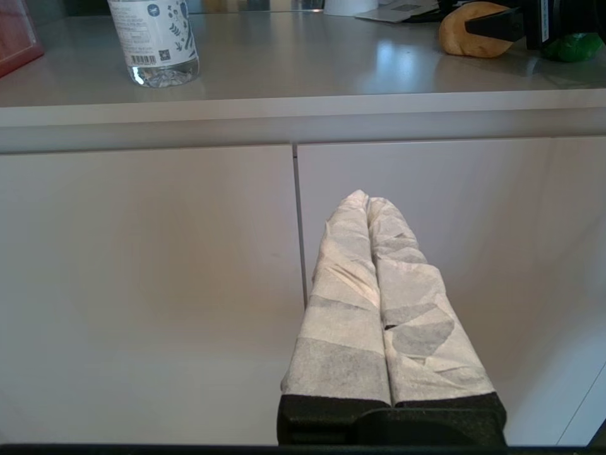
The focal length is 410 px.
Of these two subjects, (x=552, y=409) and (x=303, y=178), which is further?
(x=552, y=409)

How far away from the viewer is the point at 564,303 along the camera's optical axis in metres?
0.503

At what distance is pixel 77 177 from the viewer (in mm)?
419

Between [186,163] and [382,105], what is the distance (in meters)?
0.193

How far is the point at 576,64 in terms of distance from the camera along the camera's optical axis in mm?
426

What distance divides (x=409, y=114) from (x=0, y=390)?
2.375 feet

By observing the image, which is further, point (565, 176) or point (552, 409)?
point (552, 409)

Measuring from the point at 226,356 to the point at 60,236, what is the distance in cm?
26.0

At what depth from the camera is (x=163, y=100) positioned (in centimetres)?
37.2

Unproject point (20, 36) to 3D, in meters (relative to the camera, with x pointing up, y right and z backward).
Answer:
(0.220, -0.325, -0.495)

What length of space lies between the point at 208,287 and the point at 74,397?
1.148 feet

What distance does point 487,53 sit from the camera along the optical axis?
0.456 m

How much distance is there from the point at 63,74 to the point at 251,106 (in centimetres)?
24.1

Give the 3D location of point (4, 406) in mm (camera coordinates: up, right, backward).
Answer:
(-285, -476, -678)

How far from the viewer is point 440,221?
0.431m

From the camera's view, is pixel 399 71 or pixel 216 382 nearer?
pixel 399 71

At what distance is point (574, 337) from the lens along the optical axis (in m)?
0.547

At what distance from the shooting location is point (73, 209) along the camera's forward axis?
1.451 ft

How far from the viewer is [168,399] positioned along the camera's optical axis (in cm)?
65.5

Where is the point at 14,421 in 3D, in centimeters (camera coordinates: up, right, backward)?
(-32.3, -47.9, -70.5)

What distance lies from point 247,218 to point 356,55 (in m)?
0.229
